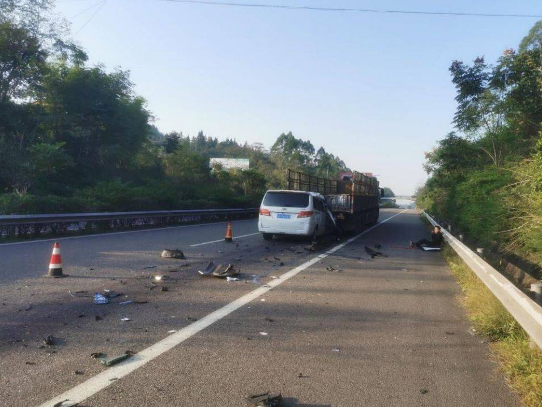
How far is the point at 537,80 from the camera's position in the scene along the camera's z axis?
19.2 m

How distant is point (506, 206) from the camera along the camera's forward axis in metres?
10.8

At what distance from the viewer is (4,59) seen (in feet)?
115

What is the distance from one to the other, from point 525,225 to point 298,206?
7.19m

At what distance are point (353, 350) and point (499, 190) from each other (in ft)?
30.3

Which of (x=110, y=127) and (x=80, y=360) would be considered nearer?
(x=80, y=360)

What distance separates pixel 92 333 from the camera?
215 inches

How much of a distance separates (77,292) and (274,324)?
336 cm

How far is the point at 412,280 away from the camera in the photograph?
9823mm

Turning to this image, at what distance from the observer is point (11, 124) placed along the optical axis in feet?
124

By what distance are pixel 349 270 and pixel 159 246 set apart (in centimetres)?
587

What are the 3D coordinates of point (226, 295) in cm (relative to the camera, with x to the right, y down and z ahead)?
(-71, 145, 771)

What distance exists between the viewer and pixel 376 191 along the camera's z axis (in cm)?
3197

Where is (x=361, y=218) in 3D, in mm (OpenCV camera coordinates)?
(4213, 703, 22612)

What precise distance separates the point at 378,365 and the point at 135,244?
11025mm

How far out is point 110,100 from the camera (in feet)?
156

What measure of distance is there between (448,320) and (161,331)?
381 centimetres

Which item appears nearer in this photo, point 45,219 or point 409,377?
point 409,377

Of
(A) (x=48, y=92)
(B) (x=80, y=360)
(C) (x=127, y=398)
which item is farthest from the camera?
(A) (x=48, y=92)

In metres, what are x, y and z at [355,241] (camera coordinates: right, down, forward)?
(3.26, 1.45, 18.57)

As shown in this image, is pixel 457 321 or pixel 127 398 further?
pixel 457 321

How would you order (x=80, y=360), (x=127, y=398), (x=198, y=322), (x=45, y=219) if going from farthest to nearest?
1. (x=45, y=219)
2. (x=198, y=322)
3. (x=80, y=360)
4. (x=127, y=398)

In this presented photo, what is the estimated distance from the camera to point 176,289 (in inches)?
316
